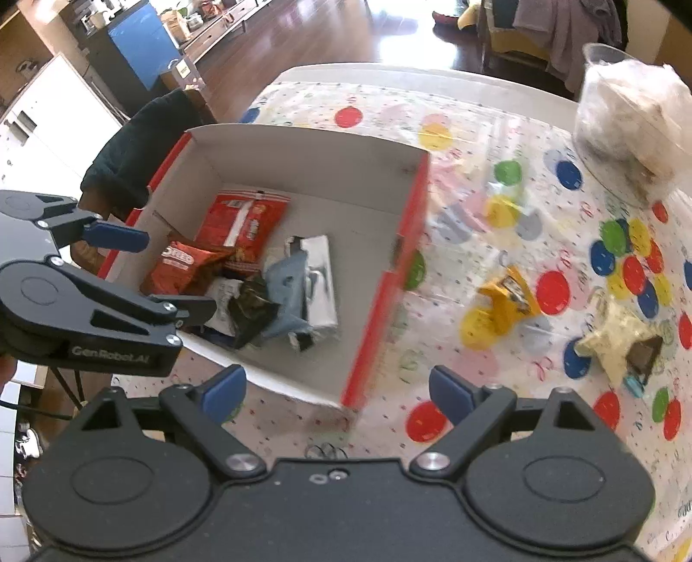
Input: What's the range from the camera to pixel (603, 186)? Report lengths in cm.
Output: 31.2cm.
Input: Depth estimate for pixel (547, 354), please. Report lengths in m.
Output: 0.267m.
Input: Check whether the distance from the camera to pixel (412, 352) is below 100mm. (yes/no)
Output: No.
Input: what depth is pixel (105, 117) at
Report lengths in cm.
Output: 130.4cm.
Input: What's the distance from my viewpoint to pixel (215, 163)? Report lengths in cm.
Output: 36.7cm.
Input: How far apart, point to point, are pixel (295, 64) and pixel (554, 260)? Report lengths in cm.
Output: 220.9cm.
